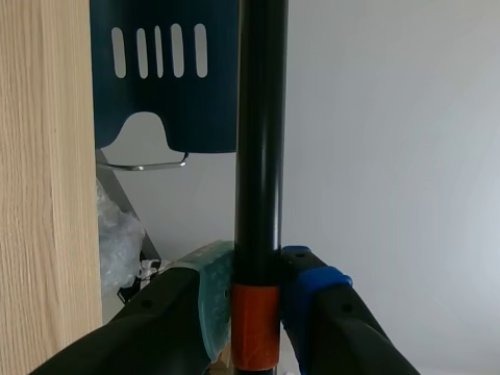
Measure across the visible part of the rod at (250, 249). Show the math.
Physical size ≈ 1.2 cm
Edge pixels: (234, 249), (277, 250)
Size in the image = sqrt((277 - 234)^2 + (250 - 249)^2) = 43 px
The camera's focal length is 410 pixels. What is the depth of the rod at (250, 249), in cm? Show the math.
Depth = focal length * physical size / size in the image = 410 * 1.2 / 43 = 11.4 cm
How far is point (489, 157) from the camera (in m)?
1.164
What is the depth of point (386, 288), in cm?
172.9
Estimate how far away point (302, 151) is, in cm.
126.4
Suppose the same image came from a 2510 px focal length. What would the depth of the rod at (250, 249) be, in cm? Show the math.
Depth = focal length * physical size / size in the image = 2510 * 1.2 / 43 = 70.0 cm
